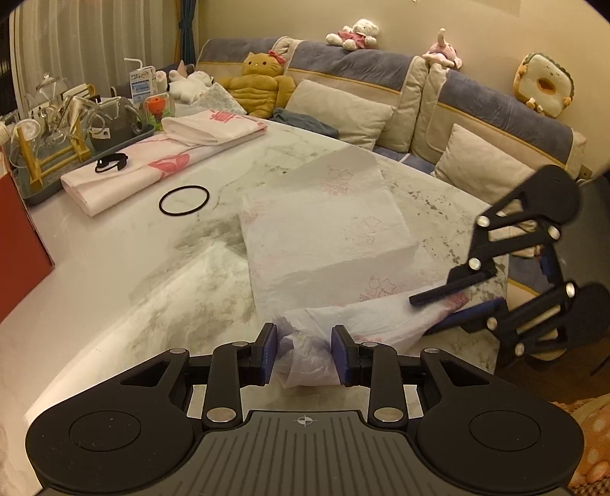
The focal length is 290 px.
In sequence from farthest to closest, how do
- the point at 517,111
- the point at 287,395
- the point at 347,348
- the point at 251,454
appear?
the point at 517,111 → the point at 287,395 → the point at 347,348 → the point at 251,454

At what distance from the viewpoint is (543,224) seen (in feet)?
0.422

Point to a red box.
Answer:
[19, 244]

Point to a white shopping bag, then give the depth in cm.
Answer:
(324, 237), 22.9 cm

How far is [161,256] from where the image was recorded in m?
0.216

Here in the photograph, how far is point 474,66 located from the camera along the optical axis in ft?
3.208

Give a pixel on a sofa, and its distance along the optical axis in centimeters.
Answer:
[381, 95], 112.6 centimeters

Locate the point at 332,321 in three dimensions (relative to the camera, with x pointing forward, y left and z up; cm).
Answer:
(16.2, -1.6, -3.3)

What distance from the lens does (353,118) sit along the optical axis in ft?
3.712

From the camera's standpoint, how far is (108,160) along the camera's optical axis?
0.305 m

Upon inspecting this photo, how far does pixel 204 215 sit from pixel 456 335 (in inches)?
9.49

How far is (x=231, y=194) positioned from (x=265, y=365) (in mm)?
222

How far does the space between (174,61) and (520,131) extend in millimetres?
2439

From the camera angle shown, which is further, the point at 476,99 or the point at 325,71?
the point at 325,71

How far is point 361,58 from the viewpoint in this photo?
1.134 meters

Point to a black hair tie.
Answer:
(111, 162)

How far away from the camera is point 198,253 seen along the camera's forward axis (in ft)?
0.728

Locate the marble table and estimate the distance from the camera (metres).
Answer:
[126,248], 0.219 metres

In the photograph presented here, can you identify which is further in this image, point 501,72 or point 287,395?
point 501,72

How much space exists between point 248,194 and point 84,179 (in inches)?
8.16

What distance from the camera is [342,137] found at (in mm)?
1164

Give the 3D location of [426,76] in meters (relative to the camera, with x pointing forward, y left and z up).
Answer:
(1.025, -0.568, 0.872)

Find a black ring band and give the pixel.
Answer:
[184, 201]
